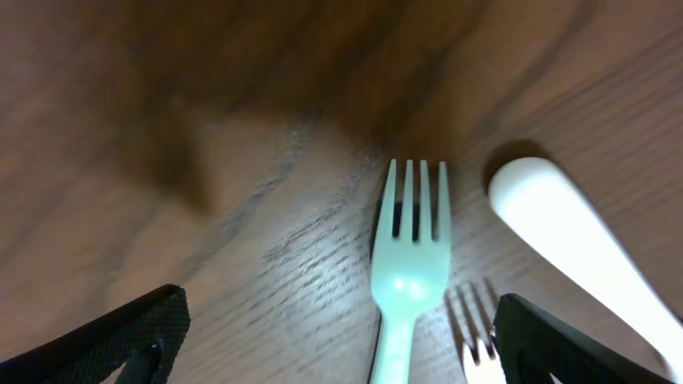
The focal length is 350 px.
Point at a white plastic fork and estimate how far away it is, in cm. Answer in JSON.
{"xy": [411, 261], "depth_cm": 10.8}
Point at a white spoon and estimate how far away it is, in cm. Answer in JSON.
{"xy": [539, 203], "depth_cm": 10.8}
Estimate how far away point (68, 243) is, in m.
0.12
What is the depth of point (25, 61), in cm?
10.0
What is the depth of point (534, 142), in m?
0.11
